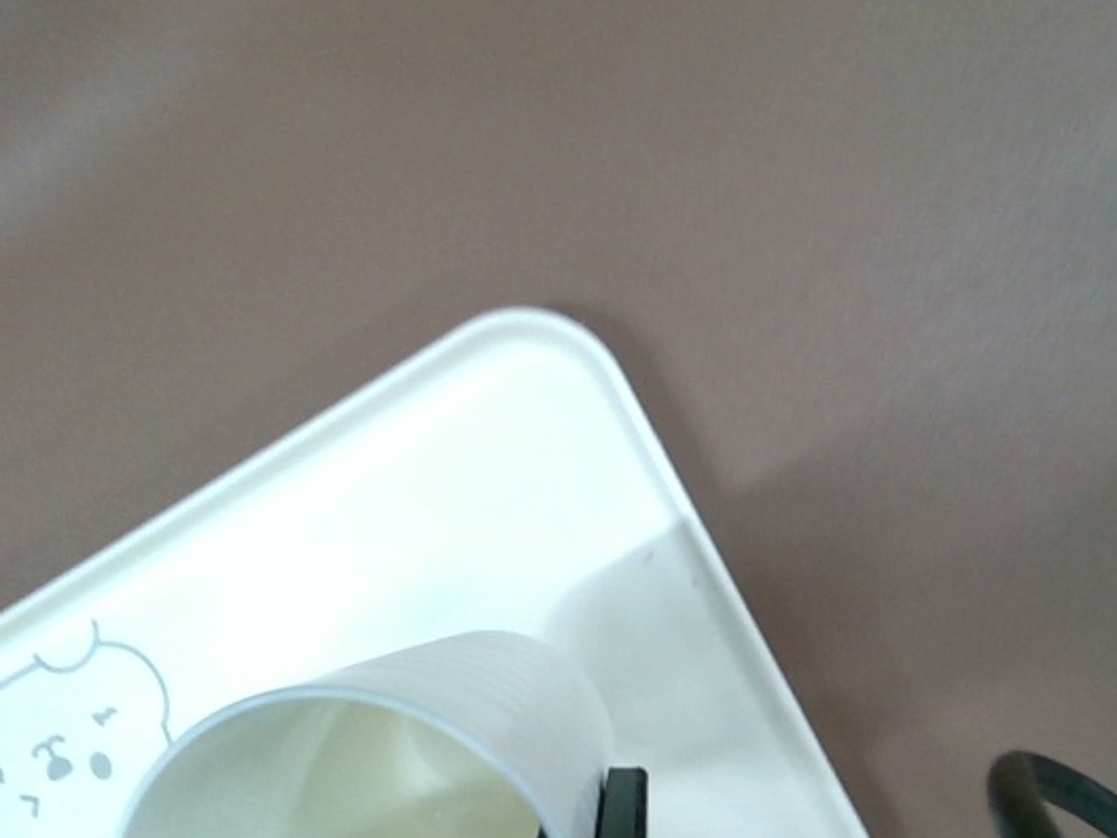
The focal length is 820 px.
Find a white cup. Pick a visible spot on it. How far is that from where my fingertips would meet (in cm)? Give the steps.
Where the fingertips would meet: at (599, 811), depth ≈ 16.4 cm
White cup: at (416, 762), depth ≈ 20.3 cm
Forward = object depth − fingertip depth = 20.3 − 16.4 = 3.9 cm
Right of the fingertips ≈ -4.8 cm
Down from the fingertips ≈ 0.2 cm
Distance = √(forward² + right² + down²) = √(3.9² + (-4.8)² + 0.2²) = 6.2 cm
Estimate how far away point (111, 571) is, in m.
0.267
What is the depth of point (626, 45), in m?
0.234
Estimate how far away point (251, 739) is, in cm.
14.7
